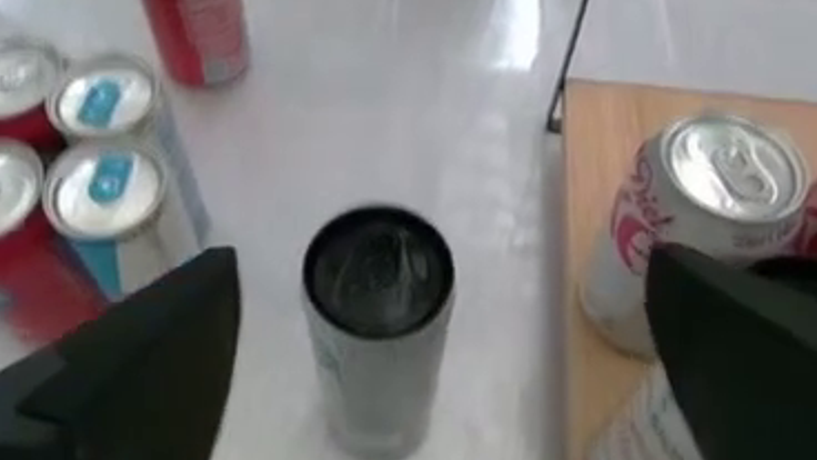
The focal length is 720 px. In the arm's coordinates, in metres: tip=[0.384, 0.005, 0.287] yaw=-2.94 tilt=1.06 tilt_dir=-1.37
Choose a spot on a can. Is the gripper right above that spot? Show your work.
Can: at (378, 327)
Going straight down, the gripper lands: below the picture
Error right in the picture: about -0.009 m
Error up in the picture: about 0.059 m
Picture right, in the arm's axes = (cos(yaw), sin(yaw)) = (cos(-2.94), sin(-2.94)) = (-0.980, -0.200)
Picture up, in the arm's axes = (-sin(yaw), cos(yaw)) = (0.200, -0.980)
Move = error right * picture right + error up * picture up = -0.009 * (-0.980, -0.200) + 0.059 * (0.200, -0.980) = (0.021, -0.056) m
Target = tip + move = (0.384, 0.005) + (0.021, -0.056) = (0.405, -0.051) m
Length of the move = sqrt(0.021^2 + (-0.056)^2) = 0.060 m
Lined up (within 0.02 m)? 0.060 >= 0.02, so no
